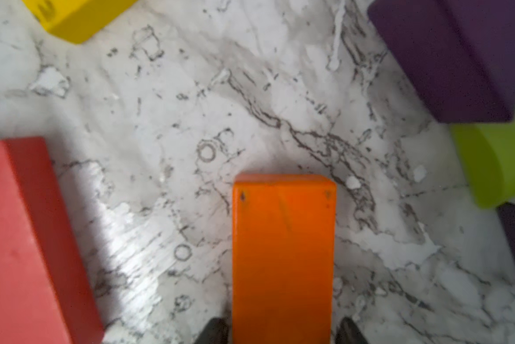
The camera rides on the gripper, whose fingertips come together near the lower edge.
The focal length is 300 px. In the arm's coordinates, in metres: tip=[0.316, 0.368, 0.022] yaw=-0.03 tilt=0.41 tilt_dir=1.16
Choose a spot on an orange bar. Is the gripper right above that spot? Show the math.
Orange bar: at (282, 274)
Where the gripper would land: (285, 341)
Offset right in the picture ≈ -0.003 m
Offset up in the picture ≈ 0.025 m
Picture right, in the arm's axes = (cos(yaw), sin(yaw)) = (cos(-0.03), sin(-0.03)) = (1.000, -0.030)
Picture up, in the arm's axes = (-sin(yaw), cos(yaw)) = (0.030, 1.000)
Move = offset right × picture right + offset up × picture up = -0.003 × (1.000, -0.030) + 0.025 × (0.030, 1.000) = (-0.002, 0.025) m
Goal = tip + move = (0.316, 0.368) + (-0.002, 0.025) = (0.314, 0.393) m
Distance to move = √((-0.002)² + 0.025²) = 0.025 m
Lined up (within 0.02 m)? 0.025 ≥ 0.02, so no
